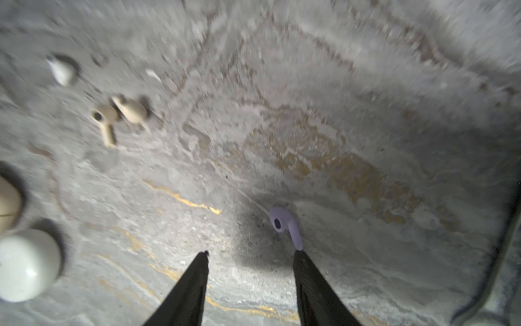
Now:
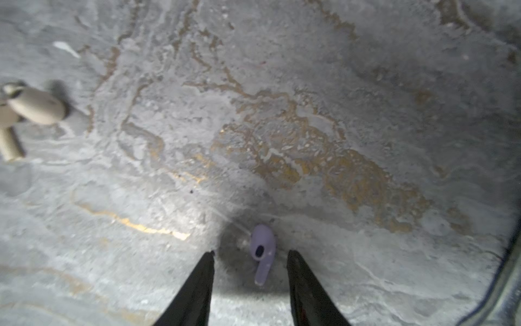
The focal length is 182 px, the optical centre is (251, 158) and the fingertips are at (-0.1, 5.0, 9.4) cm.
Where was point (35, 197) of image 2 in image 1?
[117, 173]
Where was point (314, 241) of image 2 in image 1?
[320, 224]
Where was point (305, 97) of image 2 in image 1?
[315, 111]
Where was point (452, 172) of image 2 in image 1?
[439, 175]
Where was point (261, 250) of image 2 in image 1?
[279, 225]
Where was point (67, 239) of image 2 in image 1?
[133, 206]
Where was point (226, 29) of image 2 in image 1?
[260, 64]
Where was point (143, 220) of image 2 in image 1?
[189, 196]
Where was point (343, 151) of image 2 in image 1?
[344, 153]
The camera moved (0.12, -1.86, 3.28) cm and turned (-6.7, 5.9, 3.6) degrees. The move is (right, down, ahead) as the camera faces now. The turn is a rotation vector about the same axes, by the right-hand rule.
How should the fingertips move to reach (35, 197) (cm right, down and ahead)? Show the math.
In image 1: (117, 173)
Lens distortion: small
Without the rotation = (117, 173) rotated by (6.7, -5.9, -3.6) degrees = (87, 162)
Shift in x = 87 - 35 = 52 px
Pixels from centre = 87 - 251 = -164 px
Depth = (focal length * move right - pixels from centre * move ahead) / shift = (182 * 0.12 - (-164) * 3.28) / 52 = (21.84 - (-537.92)) / 52 = 559.76 / 52 = 10.8 cm
Right of the camera = (x - centre x) * depth / focal length = (35 - 251) * 10.8 / 182 = -12.8 cm
Down from the camera = (y - centre y) * depth / focal length = (197 - 158) * 10.8 / 182 = 2.3 cm
From the fingertips = (right, down, depth) - fingertips = (-12.8, 2.3, 10.8) - (-0.1, 5.0, 9.4) = (-12.7, -2.7, 1.4) cm
Between the fingers? no
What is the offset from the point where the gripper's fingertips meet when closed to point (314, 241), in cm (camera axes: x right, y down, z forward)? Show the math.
In image 1: (320, 224)
Lens distortion: small
Without the rotation = (320, 224) rotated by (6.7, -5.9, -3.6) degrees = (301, 196)
Shift in y = 196 - 241 = -45 px
Pixels from centre = 196 - 158 = 38 px
Depth = (focal length * move down - pixels from centre * move ahead) / shift = (182 * (-1.86) - 38 * 3.28) / (-45) = (-338.52 - 124.64) / (-45) = -463.16 / (-45) = 10.3 cm
Right of the camera ~ 3.6 cm
Down from the camera ~ 4.4 cm
From the fingertips = (right, down, depth) - fingertips = (3.6, 4.4, 10.3) - (-0.1, 5.0, 9.4) = (3.7, -0.6, 0.9) cm
Between the fingers? maybe
